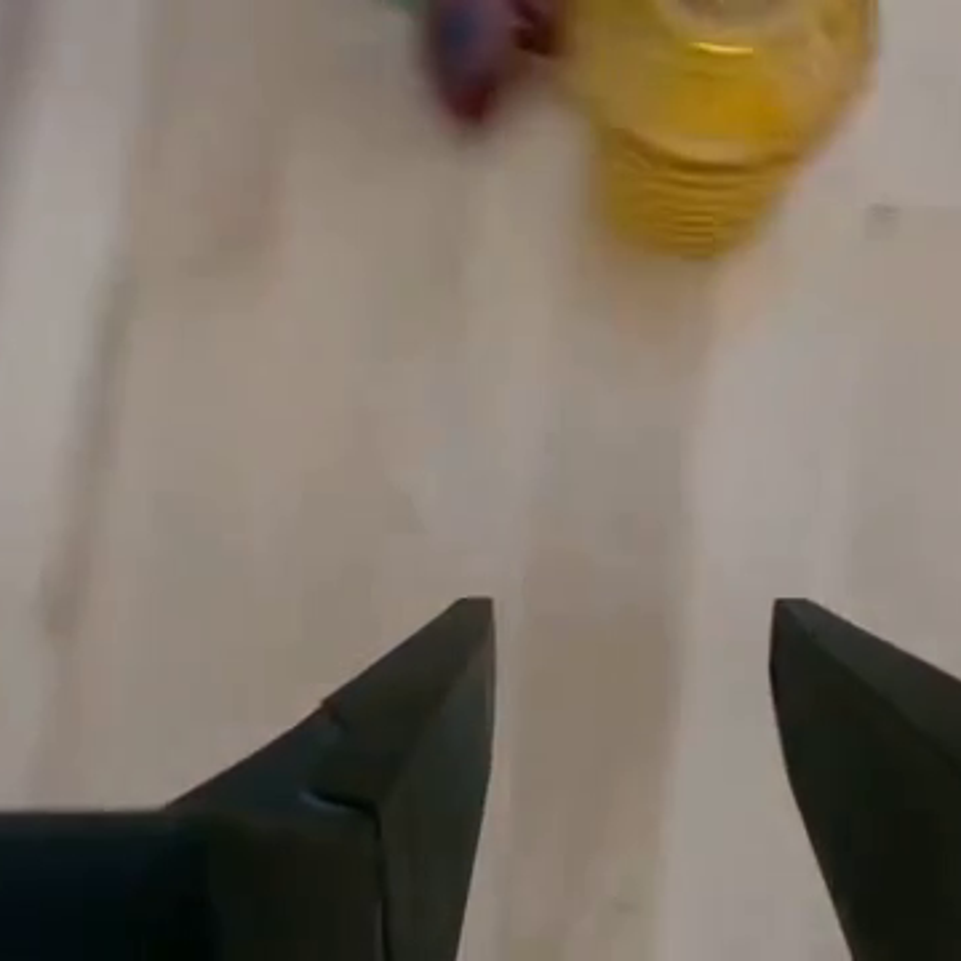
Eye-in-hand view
What's the sideways correction so the jaws line up with the yellow vase at [722, 108]? Right by 2.6 centimeters.
Looking down the gripper's axis, how far ahead of the tips is the yellow vase at [722, 108]? About 11.3 centimeters.
wrist camera vertical offset from the gripper's centerline to the yellow vase at [722, 108] Up by 6.7 centimeters.
